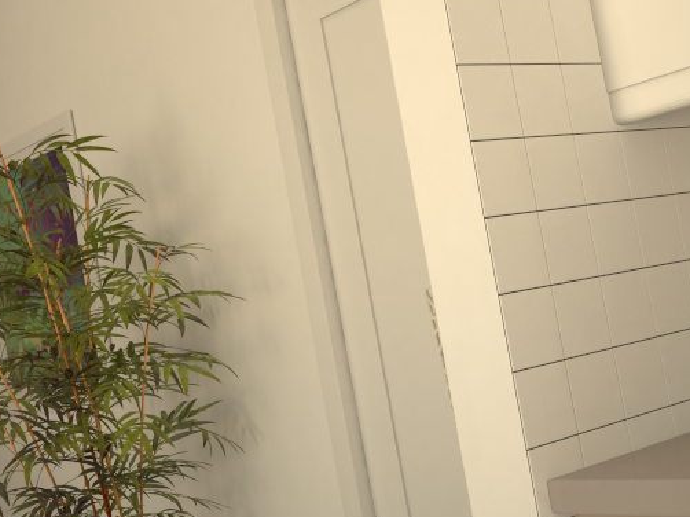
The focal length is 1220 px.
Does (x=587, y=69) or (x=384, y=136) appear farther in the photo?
(x=384, y=136)

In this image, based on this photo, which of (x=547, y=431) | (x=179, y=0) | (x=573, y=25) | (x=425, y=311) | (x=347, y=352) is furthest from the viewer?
(x=179, y=0)

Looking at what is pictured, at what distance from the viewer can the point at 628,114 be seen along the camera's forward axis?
5.42 ft

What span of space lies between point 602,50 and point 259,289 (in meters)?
1.46

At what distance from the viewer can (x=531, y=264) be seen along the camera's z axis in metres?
1.53

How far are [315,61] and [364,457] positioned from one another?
90cm

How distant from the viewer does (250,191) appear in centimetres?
295

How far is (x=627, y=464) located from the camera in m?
1.50

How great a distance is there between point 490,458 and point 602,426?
160 mm

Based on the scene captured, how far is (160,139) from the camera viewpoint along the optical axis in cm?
325

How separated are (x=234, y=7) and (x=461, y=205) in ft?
5.07

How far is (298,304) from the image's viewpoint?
2848 millimetres

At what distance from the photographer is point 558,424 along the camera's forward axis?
152cm

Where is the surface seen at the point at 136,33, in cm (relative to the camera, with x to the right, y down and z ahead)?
(-56, -60, 328)

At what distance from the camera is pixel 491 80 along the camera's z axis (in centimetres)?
153

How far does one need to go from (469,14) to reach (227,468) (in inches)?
75.0

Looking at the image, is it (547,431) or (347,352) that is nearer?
(547,431)

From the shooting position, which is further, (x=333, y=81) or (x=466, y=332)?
(x=333, y=81)

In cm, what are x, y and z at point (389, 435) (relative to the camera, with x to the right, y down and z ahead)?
(10, 39, 269)

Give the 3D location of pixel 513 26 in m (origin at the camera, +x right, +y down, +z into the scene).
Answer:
(0.22, -0.30, 1.57)

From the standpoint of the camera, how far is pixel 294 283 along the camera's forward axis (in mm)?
2852

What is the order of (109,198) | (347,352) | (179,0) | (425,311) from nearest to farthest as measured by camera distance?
(425,311), (347,352), (179,0), (109,198)

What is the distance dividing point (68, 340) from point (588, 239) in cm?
150
